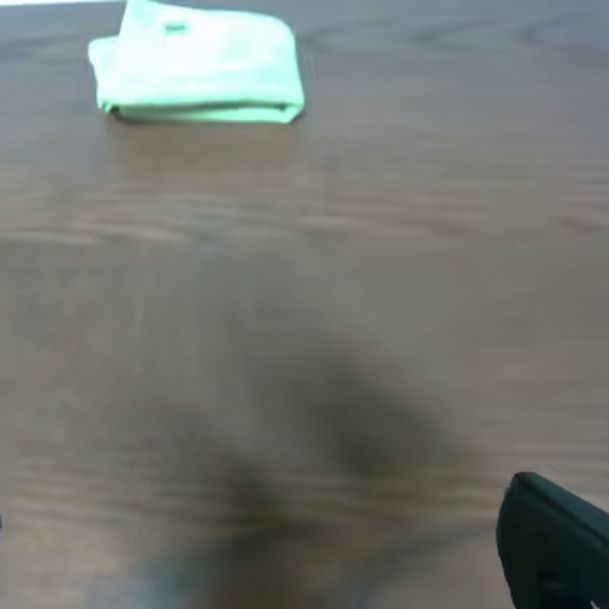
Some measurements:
> Is the cloth seen at [192, 66] rightward of where the gripper currently is?
No
> Tell me whether the hand should shift up or down, as the wrist camera sees it, to point at the cloth seen at [192, 66].
Up
> Along the direction of approach, how far does the cloth seen at [192, 66] lie ahead of the tips?
38.7 cm
